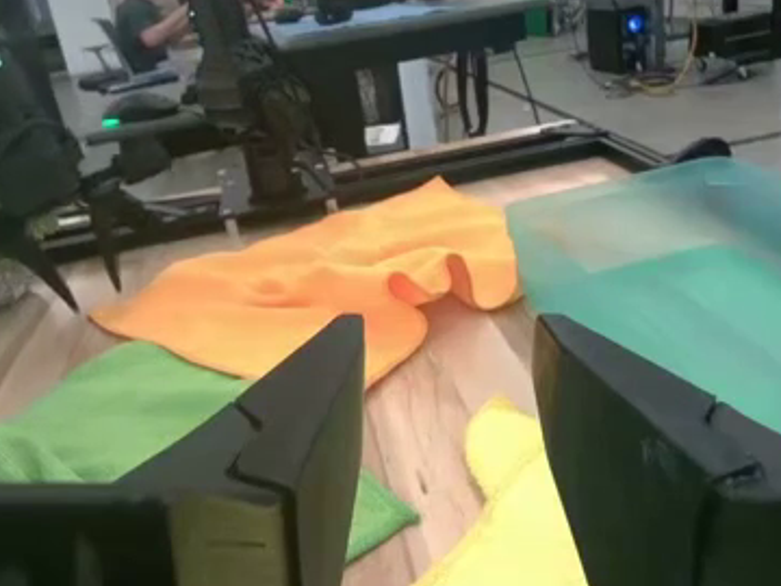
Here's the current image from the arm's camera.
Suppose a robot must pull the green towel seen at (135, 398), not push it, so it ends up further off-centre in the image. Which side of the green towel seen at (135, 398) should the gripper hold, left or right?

Left.

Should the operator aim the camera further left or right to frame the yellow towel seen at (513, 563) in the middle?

Right.

